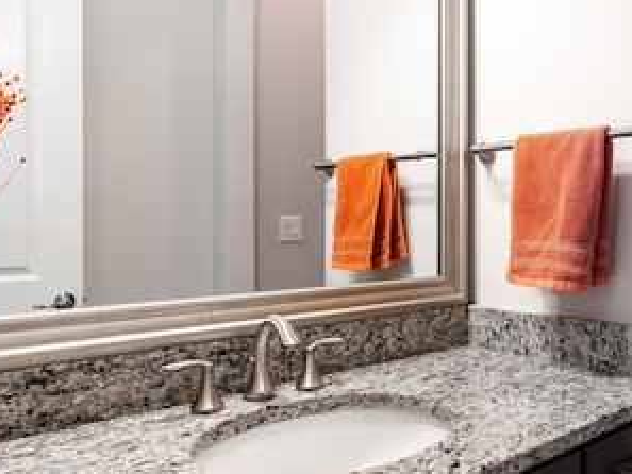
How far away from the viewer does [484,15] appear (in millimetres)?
1425

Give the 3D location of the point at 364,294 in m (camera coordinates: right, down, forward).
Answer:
(0.11, 0.12, 1.31)

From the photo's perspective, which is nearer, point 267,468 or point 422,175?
point 267,468

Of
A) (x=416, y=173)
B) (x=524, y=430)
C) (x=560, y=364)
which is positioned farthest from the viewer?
(x=416, y=173)

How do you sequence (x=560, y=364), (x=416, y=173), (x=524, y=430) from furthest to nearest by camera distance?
1. (x=416, y=173)
2. (x=560, y=364)
3. (x=524, y=430)

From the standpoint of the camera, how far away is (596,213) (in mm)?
1077

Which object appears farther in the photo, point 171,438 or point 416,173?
point 416,173

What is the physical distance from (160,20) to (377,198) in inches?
21.7

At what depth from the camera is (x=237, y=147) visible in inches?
47.4

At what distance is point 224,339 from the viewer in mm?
1115

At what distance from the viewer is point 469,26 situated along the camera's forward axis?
1.45 meters

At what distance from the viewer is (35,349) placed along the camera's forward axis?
3.17 ft

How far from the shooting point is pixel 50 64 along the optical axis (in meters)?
1.01

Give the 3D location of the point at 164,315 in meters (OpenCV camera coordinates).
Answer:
(-0.23, 0.13, 1.08)

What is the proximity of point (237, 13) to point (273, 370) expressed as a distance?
66 cm

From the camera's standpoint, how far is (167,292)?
1.10 meters

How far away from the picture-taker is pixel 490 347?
4.52ft

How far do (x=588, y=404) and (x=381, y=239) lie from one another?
0.60 m

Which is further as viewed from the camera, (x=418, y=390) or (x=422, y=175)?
(x=422, y=175)

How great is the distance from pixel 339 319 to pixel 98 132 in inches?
21.1

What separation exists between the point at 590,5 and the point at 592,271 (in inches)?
21.6

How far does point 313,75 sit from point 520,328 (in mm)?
706

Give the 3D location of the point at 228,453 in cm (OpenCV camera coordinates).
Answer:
(-12, 32, 97)
